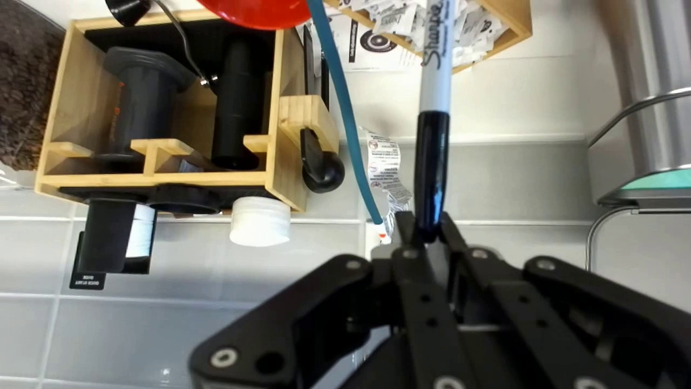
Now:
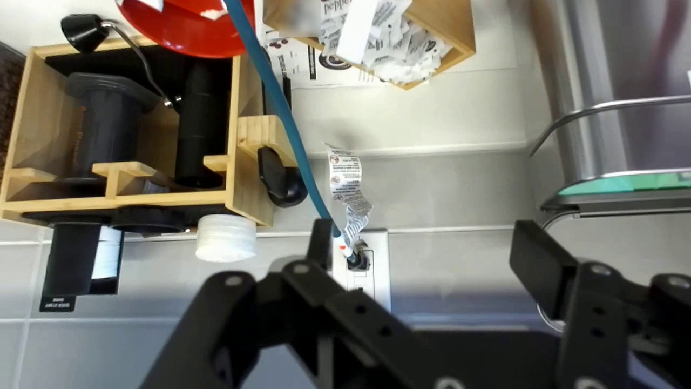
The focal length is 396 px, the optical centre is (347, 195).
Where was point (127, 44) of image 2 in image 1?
[168, 19]
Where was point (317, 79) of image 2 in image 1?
[355, 62]
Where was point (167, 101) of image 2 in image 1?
[203, 80]
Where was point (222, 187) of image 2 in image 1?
[261, 168]
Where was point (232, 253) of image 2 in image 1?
[267, 237]
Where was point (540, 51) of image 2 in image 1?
[610, 33]
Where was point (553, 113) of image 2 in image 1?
[624, 99]
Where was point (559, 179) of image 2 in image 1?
[627, 170]
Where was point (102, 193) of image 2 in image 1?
[140, 170]
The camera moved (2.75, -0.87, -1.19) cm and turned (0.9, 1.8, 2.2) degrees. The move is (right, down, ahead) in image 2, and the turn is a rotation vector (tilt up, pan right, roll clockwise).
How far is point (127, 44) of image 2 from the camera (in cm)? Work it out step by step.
Match in image 1: (168, 19)
Lens distortion: small
With the camera's turn undone = (168, 19) rotated by (-0.9, -1.8, -2.2) degrees = (147, 31)
Shift in x = 147 - 127 = 20 px
Pixels from centre = 147 - 347 = -200 px
Depth = (focal length * move right - pixels from centre * move ahead) / shift = (396 * 2.75 - (-200) * (-1.19)) / 20 = (1089 - 238) / 20 = 851 / 20 = 42.5 cm
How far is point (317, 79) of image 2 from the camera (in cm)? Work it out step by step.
Match in image 1: (355, 62)
Lens distortion: small
With the camera's turn undone = (355, 62) rotated by (-0.9, -1.8, -2.2) degrees = (338, 69)
Shift in x = 338 - 317 = 21 px
Pixels from centre = 338 - 347 = -9 px
Depth = (focal length * move right - pixels from centre * move ahead) / shift = (396 * 2.75 - (-9) * (-1.19)) / 21 = (1089 - 10.71) / 21 = 1078.29 / 21 = 51.3 cm
